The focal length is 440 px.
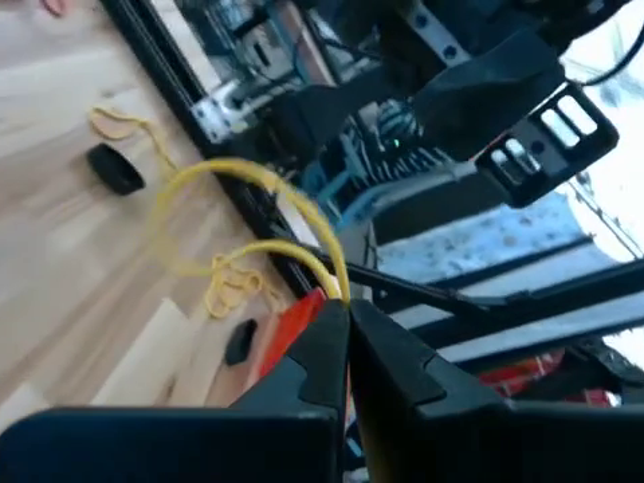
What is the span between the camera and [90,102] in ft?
1.31

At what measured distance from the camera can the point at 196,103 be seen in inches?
21.32

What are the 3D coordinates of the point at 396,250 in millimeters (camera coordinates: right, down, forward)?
(665, 78, 3923)

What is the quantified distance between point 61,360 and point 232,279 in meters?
0.23

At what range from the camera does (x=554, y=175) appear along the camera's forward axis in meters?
0.21

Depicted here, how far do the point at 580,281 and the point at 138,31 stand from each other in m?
0.63

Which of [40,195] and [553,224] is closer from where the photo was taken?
[40,195]

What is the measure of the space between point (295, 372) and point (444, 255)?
3.71 metres

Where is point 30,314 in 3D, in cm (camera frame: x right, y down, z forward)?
(-19.2, 4.8, 27.8)

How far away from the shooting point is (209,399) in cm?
39.9

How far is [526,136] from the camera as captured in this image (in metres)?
0.21

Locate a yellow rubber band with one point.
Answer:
[230,188]

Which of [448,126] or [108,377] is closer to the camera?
[448,126]

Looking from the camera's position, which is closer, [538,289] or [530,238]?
[538,289]

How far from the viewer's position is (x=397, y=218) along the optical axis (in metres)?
3.90

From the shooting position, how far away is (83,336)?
0.31 m

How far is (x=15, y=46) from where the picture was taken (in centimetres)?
34.6

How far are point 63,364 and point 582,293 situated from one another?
1.938 ft
